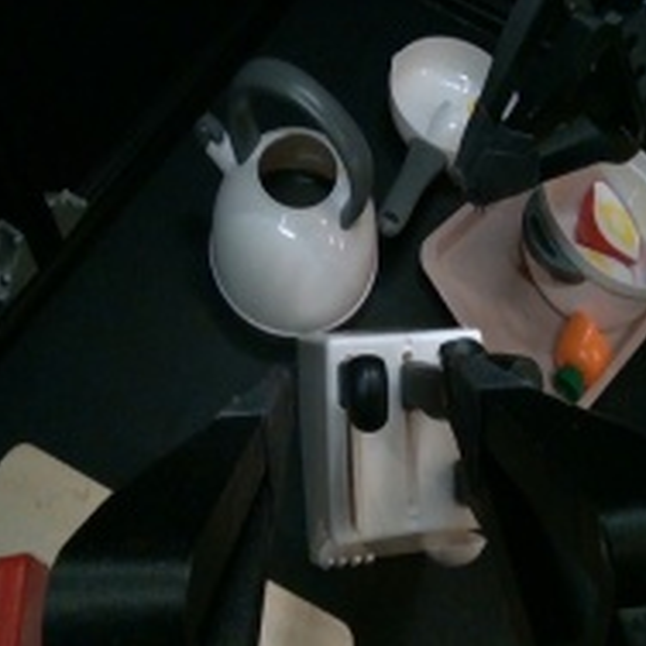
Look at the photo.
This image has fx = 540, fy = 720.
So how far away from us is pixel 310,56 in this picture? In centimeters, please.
About 54.8 centimetres
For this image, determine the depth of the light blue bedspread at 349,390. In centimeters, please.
I can't find the light blue bedspread in this picture.
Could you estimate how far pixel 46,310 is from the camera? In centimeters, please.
About 39.5 centimetres
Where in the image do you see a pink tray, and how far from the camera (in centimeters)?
486,269, 43.8 centimetres
